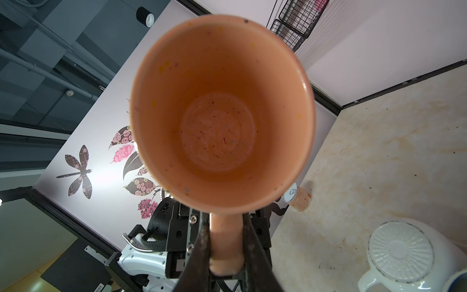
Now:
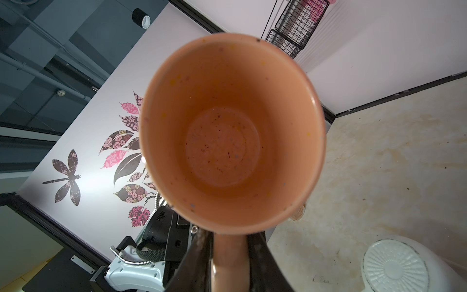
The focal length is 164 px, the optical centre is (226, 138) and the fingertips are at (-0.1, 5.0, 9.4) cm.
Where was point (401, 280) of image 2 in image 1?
[406, 259]
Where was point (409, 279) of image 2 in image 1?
[414, 258]
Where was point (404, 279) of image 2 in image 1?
[409, 258]
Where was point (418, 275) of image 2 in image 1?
[423, 253]
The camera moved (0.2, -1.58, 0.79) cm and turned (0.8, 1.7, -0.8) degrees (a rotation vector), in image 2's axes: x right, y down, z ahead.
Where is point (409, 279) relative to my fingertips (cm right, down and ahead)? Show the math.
Same point in image 1: (414, 258)
Lens distortion: small, but non-square pixels can throw off triangulation
Estimated depth: about 19.7 cm
Right of the camera: about 22.1 cm
Down from the camera: about 15.9 cm
Offset = (right, down, depth) - fingertips = (22.1, 15.9, 19.7) - (-0.1, 5.0, 9.4) = (22.2, 10.9, 10.3) cm
Is that point where the fingertips would close? no
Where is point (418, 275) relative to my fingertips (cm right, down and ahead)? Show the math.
Same point in image 1: (423, 253)
Lens distortion: small, but non-square pixels can throw off triangulation
Estimated depth: about 19.3 cm
Right of the camera: about 22.6 cm
Down from the camera: about 15.1 cm
Offset = (right, down, depth) - fingertips = (22.6, 15.1, 19.3) - (-0.1, 5.0, 9.4) = (22.7, 10.1, 9.9) cm
Is that point where the fingertips would close? no
